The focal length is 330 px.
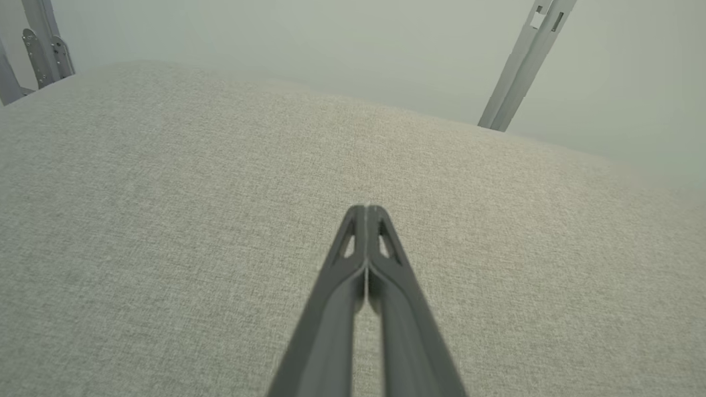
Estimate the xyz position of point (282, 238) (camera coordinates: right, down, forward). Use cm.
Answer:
(-4.7, 2.7, 21.4)

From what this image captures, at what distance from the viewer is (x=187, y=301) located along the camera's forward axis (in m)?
0.173

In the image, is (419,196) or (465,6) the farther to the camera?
(465,6)

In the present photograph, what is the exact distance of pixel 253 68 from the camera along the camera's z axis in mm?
702

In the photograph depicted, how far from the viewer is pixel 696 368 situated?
0.198 metres

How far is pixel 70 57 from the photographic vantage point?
28.58 inches

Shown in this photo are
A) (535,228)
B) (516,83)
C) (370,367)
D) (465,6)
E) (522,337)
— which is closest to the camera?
(370,367)

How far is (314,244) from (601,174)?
375 mm

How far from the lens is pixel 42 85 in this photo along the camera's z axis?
2.511 ft

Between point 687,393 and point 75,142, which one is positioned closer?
point 687,393

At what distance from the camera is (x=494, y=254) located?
9.39 inches

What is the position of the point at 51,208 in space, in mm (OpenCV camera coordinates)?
(-193, 6, 201)

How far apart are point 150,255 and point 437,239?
0.615 ft

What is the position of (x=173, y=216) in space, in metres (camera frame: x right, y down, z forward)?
(-0.118, 0.012, 0.212)

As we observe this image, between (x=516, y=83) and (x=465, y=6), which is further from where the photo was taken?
(x=516, y=83)

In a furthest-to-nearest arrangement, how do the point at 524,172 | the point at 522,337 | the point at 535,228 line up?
the point at 524,172, the point at 535,228, the point at 522,337

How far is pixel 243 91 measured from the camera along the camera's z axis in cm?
37.4

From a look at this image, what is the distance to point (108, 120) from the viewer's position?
0.929 feet

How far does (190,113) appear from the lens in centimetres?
31.1

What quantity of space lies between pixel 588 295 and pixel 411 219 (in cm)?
13.5

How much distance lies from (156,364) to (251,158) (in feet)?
0.542

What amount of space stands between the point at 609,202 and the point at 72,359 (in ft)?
1.449

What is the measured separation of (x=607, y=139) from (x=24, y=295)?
0.963 m
